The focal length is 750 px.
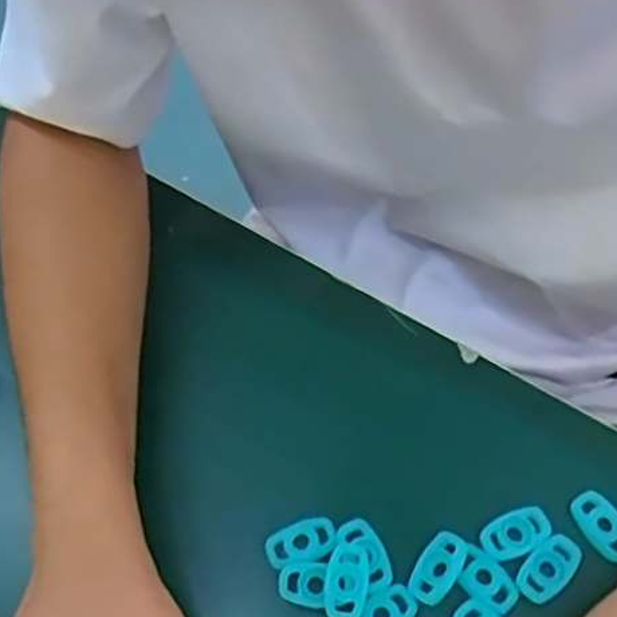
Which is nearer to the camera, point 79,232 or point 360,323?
point 79,232

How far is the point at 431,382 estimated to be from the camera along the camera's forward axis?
0.47m

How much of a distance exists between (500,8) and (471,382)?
26.3 centimetres

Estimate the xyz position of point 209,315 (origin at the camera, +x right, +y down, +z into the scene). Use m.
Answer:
(-0.056, 0.004, 0.430)

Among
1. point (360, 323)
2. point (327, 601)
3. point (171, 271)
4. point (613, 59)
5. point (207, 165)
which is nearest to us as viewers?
point (613, 59)

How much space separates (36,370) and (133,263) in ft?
0.27

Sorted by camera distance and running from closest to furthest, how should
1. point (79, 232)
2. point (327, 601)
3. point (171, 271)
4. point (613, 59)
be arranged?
point (613, 59)
point (327, 601)
point (79, 232)
point (171, 271)

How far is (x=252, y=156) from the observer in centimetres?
43.9

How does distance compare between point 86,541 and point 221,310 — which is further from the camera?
point 221,310

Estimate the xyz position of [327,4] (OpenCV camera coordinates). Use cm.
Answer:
(0.8, -12.1, 30.6)

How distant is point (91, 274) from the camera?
35.0cm

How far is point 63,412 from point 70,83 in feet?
0.48

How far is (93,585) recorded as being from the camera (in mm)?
261

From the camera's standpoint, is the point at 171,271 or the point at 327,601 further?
the point at 171,271

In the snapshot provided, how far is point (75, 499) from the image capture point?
11.04 inches

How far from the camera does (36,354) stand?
1.057 feet

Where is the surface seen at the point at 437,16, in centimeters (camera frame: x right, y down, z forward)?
(4.7, -10.7, 27.9)

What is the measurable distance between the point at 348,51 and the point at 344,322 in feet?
0.61

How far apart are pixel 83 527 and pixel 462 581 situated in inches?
6.40

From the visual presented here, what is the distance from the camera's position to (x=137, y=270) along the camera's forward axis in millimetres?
378

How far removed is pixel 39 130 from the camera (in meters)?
0.37

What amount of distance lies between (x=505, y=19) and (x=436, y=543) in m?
0.22

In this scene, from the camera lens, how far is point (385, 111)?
1.155 ft
